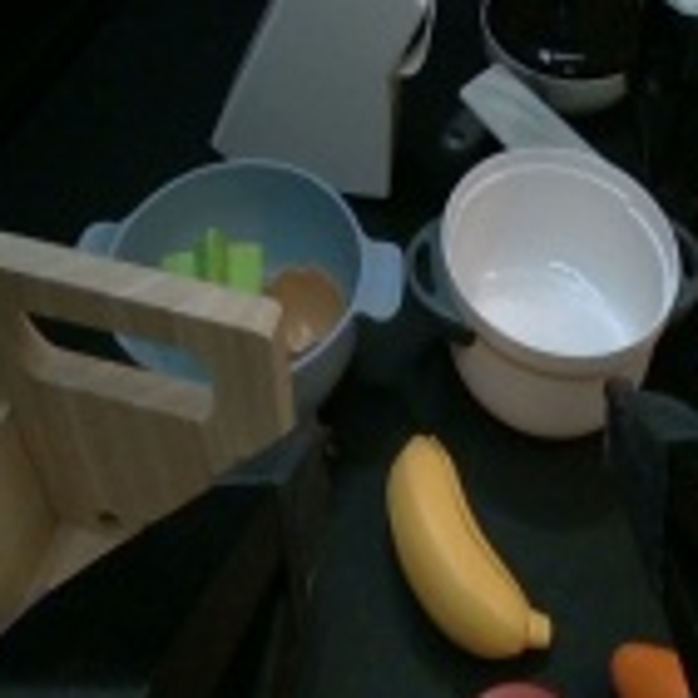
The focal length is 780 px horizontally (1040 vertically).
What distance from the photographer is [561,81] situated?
1.694 ft

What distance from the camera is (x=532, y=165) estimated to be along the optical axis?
42.3cm

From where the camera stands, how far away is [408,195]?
1.686ft

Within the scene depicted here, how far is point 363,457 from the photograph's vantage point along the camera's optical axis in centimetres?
39.7

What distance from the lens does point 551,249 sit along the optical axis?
42.8 centimetres

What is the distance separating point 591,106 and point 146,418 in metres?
0.358

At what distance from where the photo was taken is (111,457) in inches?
13.30

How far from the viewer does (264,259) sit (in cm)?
44.2

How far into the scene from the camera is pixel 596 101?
523mm

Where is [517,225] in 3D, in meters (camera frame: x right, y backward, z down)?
(0.095, -0.427, -0.052)

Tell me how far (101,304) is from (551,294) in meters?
0.241

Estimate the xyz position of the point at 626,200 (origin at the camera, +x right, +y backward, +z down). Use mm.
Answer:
(151, -406, -61)

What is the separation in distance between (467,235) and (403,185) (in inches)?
4.50

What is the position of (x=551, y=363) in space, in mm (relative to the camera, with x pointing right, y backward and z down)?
(93, -349, 5)

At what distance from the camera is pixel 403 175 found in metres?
0.524
